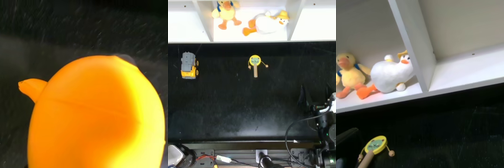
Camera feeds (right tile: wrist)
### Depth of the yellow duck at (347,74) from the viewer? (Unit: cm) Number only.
46.5

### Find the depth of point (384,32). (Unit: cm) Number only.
45.0

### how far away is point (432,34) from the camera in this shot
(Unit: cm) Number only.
45.7

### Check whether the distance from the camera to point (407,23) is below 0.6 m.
yes

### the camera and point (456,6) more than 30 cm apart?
yes

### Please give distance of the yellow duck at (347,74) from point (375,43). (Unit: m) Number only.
0.123

